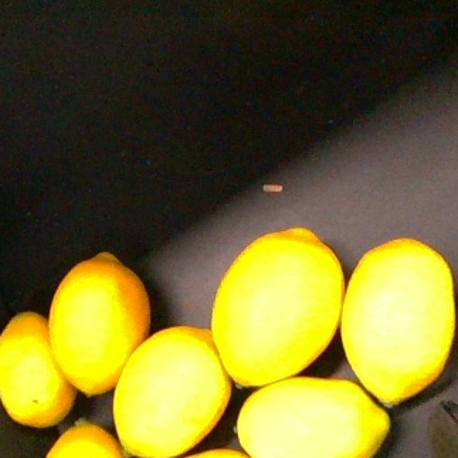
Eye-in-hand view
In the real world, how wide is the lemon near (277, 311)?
8 centimeters
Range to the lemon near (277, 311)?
27 centimeters
